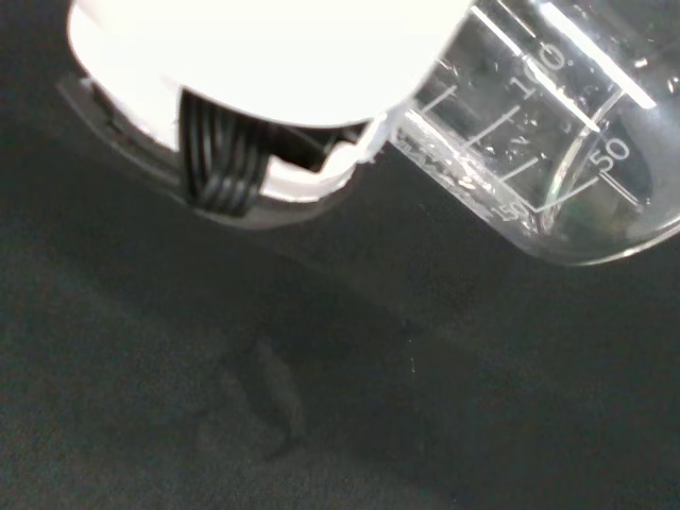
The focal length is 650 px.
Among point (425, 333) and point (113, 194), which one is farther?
point (425, 333)

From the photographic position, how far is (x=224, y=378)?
255 mm

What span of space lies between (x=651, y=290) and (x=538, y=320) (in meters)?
0.064

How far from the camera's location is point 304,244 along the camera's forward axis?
0.266 metres

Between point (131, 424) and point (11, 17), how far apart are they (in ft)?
0.510

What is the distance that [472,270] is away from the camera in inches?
11.35

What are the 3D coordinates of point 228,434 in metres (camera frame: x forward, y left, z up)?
(0.255, 0.045, -0.070)

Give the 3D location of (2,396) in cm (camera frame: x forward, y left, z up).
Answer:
(23.2, 12.1, -5.0)

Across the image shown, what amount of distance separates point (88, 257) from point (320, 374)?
0.101 metres

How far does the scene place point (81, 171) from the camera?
0.242 meters

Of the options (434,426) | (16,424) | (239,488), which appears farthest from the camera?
(434,426)

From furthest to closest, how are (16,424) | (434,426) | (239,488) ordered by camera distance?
(434,426) > (239,488) > (16,424)

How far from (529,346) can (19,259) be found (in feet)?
0.700

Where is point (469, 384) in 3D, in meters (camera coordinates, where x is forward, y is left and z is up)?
(0.286, -0.055, -0.056)

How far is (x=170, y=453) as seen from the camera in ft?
0.815

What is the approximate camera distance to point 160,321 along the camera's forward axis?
9.79 inches

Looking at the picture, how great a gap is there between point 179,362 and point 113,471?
4.5 cm

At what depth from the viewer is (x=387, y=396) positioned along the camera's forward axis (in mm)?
275

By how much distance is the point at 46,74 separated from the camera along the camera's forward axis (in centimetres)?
24.0

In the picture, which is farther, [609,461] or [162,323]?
[609,461]

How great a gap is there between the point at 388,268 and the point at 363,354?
0.038 metres

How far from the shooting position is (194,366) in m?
0.252
